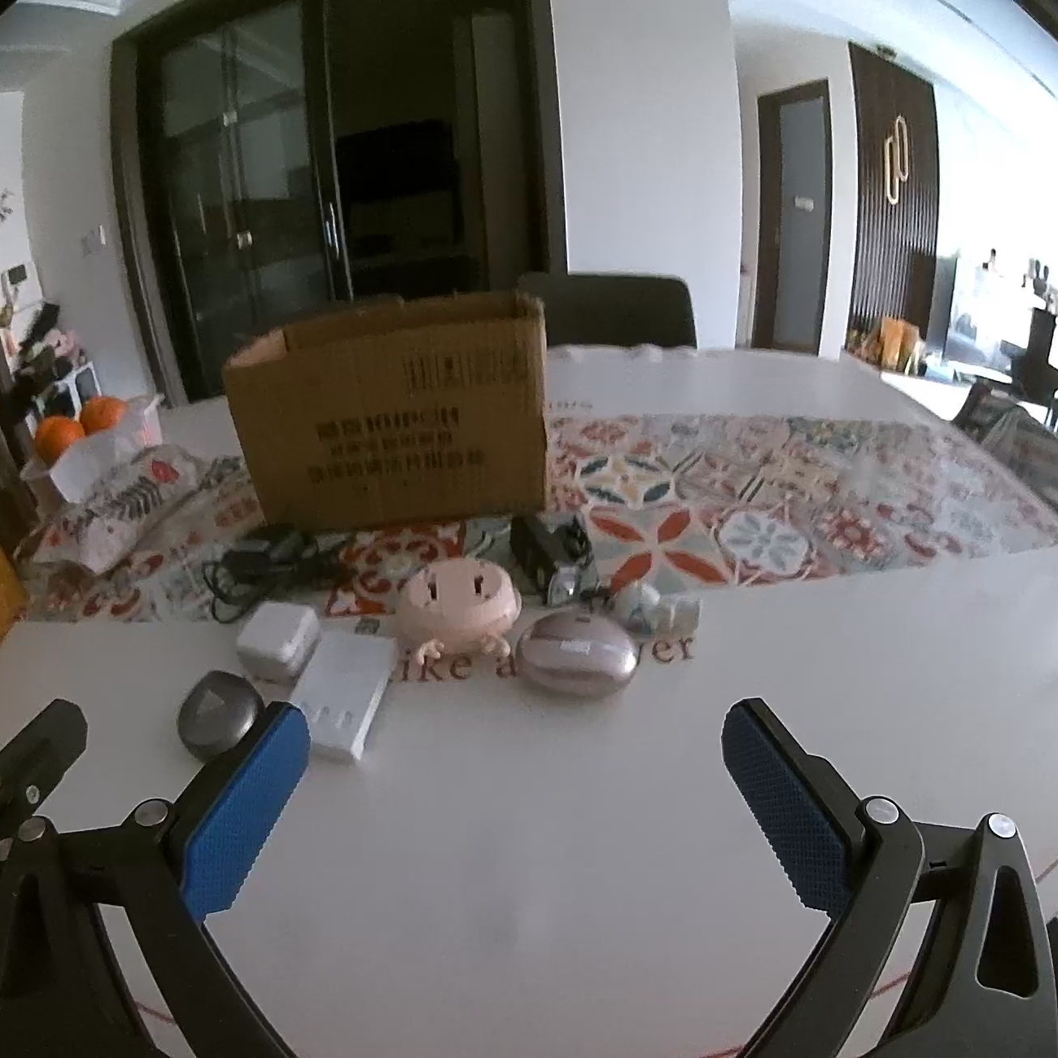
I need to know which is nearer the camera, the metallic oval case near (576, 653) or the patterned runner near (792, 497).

The metallic oval case is the nearer one.

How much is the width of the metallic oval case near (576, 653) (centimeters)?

My estimate is 6.4 centimeters.

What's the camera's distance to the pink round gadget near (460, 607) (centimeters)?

It's roughly 26.4 centimeters from the lens.

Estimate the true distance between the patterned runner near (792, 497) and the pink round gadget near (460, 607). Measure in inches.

approx 12.5 inches

